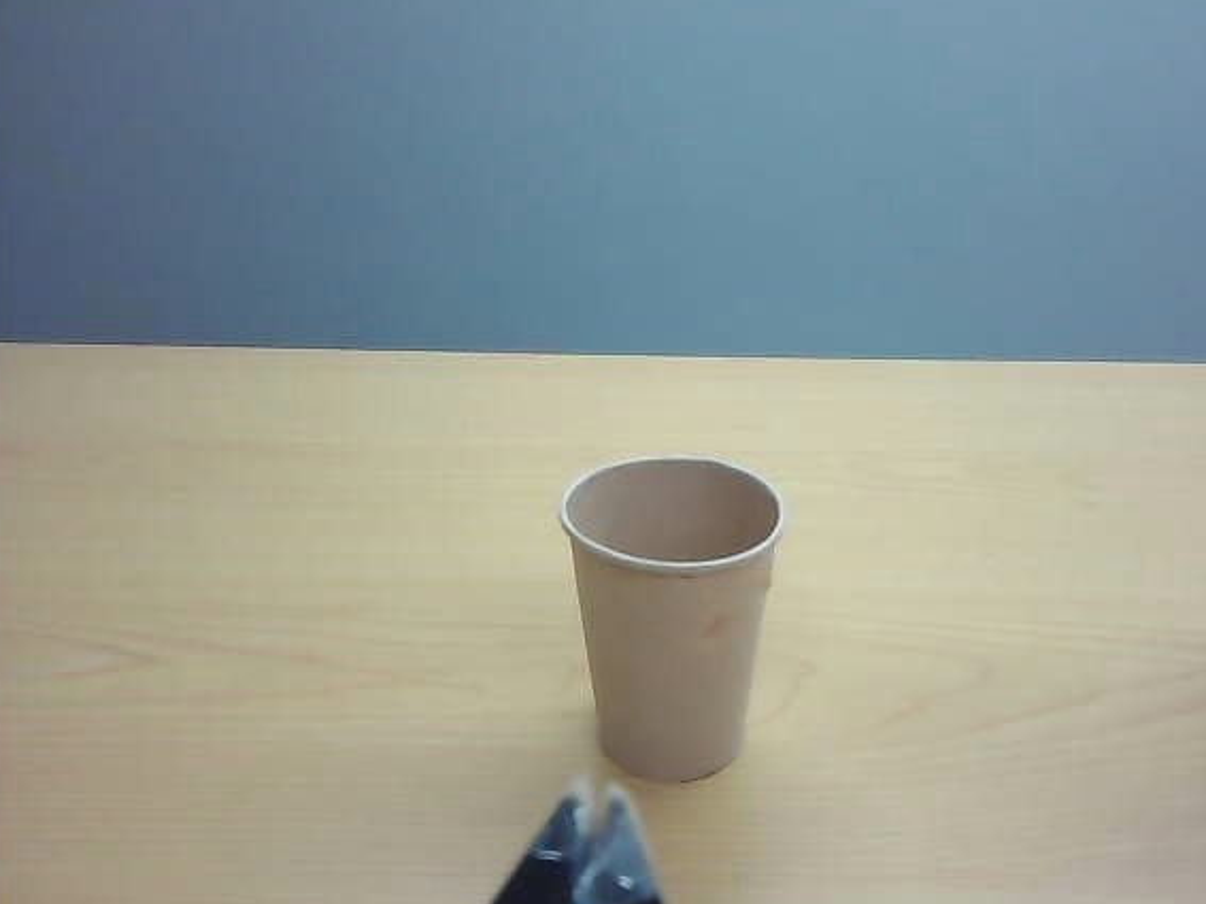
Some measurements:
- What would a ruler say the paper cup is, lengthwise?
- 11.1 cm.
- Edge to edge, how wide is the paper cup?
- 5.7 cm.
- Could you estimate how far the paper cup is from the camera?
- 28.9 cm.
